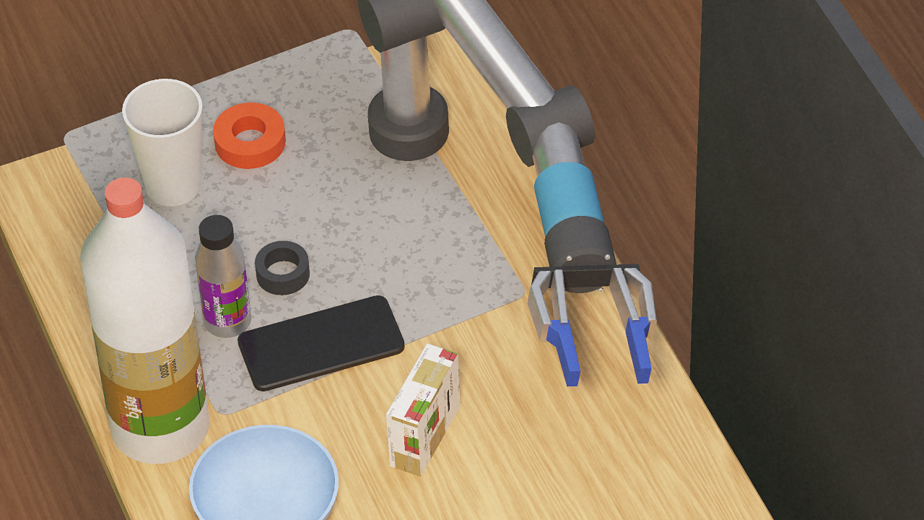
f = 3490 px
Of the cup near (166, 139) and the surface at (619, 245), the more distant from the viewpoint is the surface at (619, 245).
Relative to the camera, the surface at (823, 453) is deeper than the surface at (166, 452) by 0.6m.
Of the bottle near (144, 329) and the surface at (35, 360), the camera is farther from the surface at (35, 360).
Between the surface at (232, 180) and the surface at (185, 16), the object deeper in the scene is the surface at (185, 16).
